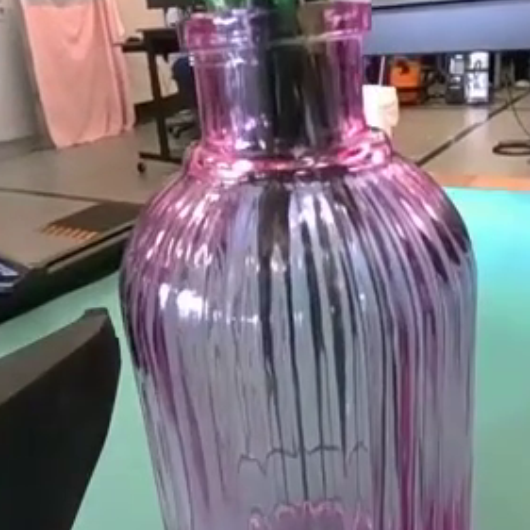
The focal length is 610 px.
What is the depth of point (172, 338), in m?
0.10
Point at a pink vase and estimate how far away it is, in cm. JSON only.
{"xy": [300, 300], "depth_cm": 8.8}
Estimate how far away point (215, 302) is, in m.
0.09
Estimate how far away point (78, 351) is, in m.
0.09
